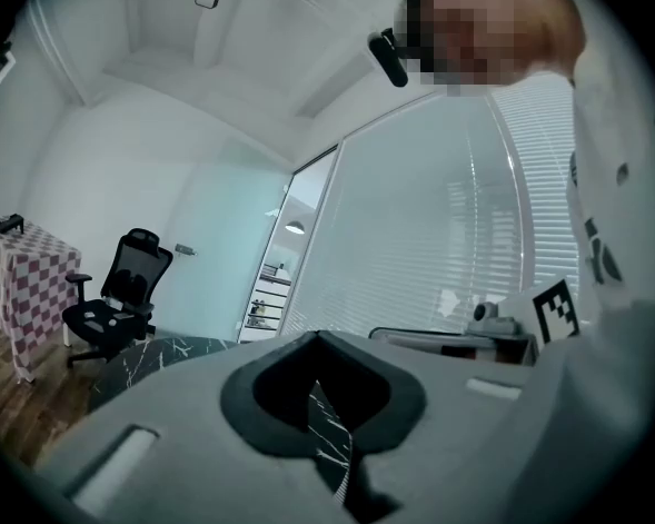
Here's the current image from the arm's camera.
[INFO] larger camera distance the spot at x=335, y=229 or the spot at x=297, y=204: spot at x=297, y=204
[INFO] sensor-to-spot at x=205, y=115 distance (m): 1.24
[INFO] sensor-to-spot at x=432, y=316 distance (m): 0.50
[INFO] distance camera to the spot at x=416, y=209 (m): 0.65
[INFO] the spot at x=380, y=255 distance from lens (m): 0.72
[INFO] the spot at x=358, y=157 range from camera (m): 1.06
